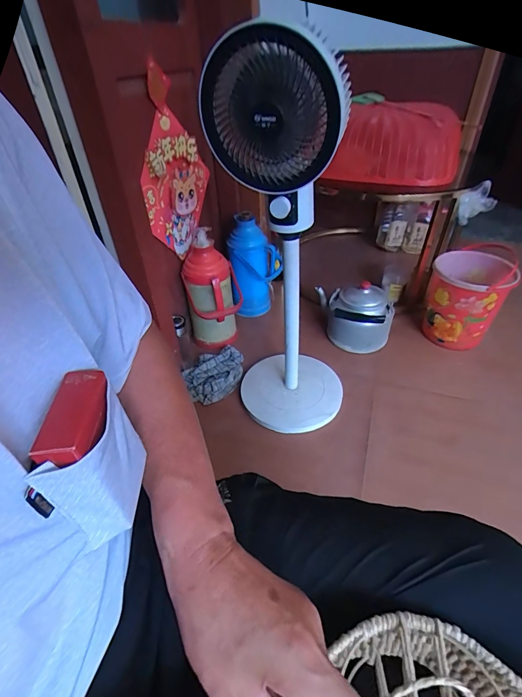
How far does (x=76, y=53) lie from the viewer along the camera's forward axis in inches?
22.70

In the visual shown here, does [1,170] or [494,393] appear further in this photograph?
[494,393]

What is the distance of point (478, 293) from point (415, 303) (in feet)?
1.090

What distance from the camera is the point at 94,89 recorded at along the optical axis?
61.2 centimetres

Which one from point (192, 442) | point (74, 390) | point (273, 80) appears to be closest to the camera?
point (74, 390)

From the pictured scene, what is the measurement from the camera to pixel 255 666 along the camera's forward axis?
0.213 metres

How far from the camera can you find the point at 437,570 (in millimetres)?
298

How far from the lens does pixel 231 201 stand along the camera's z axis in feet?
3.894

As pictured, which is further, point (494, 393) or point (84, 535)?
point (494, 393)

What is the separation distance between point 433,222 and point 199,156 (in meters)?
0.845

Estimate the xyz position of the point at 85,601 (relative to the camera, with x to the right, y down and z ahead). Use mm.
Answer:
(-111, 160, 225)

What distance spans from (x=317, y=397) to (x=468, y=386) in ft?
1.557

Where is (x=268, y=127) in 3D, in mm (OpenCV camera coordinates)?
(12, -326, 525)

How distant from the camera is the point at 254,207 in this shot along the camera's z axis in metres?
1.224

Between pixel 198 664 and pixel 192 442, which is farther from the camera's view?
pixel 192 442

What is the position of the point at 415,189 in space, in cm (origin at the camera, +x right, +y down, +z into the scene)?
(48.7, -50.2, 112.1)

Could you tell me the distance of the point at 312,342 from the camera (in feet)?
3.960

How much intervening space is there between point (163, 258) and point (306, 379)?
54.9 centimetres

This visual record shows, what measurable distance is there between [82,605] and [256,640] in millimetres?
111

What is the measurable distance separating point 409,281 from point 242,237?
71.1cm

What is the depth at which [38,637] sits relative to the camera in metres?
0.202

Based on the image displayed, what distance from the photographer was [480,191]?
1.092 metres

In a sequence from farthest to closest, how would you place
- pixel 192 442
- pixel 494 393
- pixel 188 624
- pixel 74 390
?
pixel 494 393 → pixel 192 442 → pixel 188 624 → pixel 74 390
